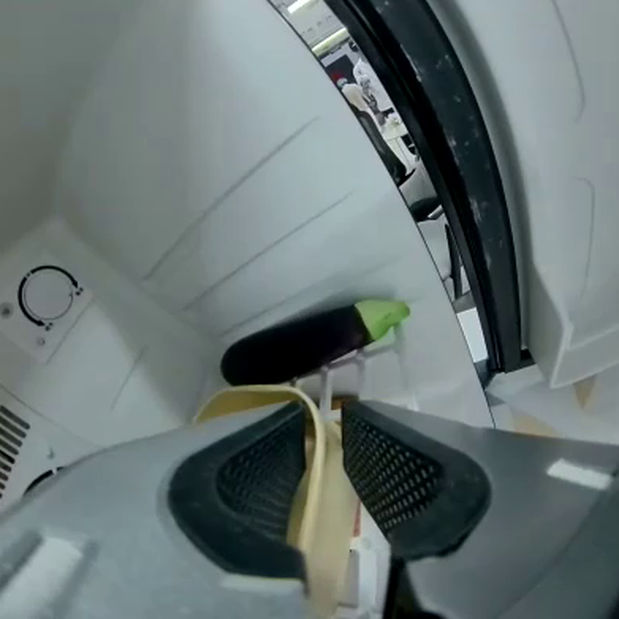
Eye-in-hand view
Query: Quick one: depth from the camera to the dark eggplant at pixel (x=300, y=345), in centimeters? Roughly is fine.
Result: 17 centimeters
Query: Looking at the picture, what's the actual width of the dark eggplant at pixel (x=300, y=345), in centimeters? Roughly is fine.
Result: 4 centimeters
